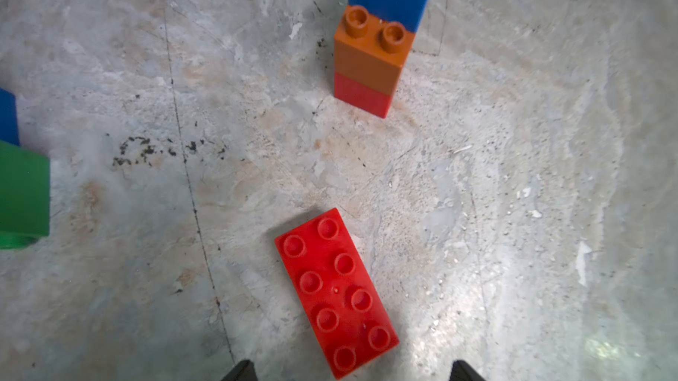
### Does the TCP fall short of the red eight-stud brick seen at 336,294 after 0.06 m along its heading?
no

